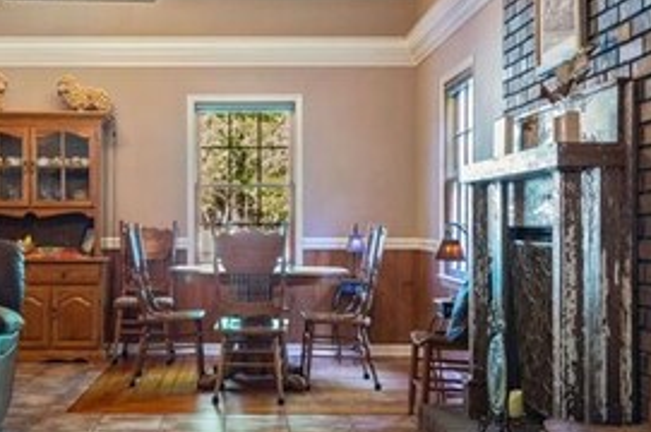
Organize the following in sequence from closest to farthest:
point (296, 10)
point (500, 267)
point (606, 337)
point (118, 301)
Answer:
point (606, 337) → point (500, 267) → point (118, 301) → point (296, 10)

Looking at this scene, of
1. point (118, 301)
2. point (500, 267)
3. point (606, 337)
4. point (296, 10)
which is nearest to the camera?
point (606, 337)

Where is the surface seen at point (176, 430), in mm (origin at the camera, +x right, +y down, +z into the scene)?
(-823, 1181, 4386)

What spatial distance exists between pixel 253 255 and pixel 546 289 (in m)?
2.15

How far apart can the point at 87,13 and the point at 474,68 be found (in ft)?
11.7

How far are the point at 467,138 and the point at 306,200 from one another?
1842 millimetres

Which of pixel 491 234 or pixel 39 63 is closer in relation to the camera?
pixel 491 234

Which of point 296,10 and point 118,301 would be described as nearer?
point 118,301

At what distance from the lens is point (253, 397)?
208 inches

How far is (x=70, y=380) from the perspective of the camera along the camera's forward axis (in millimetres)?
5737

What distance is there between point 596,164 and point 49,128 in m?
5.06

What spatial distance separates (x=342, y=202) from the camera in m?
7.34

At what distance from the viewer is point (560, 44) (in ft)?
12.4

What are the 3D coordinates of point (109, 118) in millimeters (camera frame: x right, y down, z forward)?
(-1920, -860, 7042)

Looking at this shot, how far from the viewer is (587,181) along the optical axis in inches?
120

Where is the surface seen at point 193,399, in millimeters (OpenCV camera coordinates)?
(-856, 1180, 5146)

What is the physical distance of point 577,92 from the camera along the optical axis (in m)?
3.60

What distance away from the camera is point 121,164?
7.16m

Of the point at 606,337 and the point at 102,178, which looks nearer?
the point at 606,337

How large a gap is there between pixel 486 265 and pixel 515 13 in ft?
4.48

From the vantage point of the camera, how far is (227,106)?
24.1 feet

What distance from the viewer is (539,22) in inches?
159

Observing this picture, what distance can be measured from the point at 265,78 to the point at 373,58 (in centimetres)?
97
